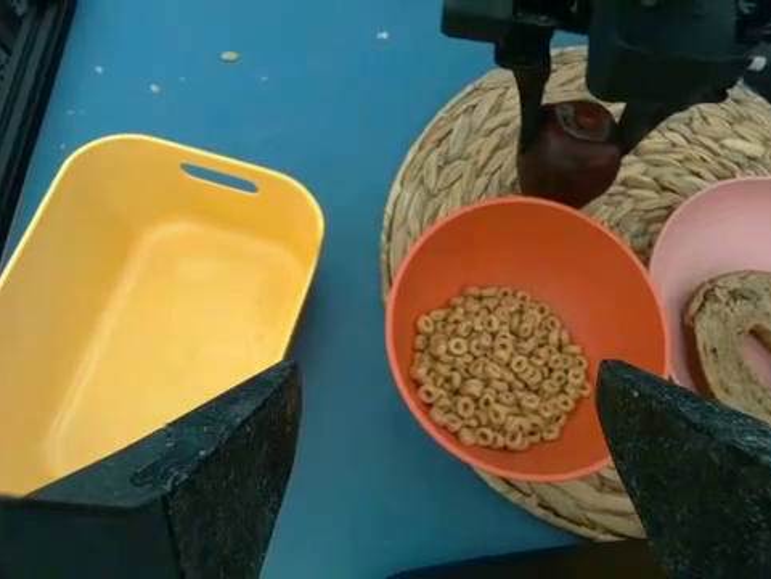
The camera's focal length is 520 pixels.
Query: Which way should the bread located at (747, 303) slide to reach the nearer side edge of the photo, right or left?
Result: Right.
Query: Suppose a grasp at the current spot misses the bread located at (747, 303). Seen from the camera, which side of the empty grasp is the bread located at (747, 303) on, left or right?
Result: Right.
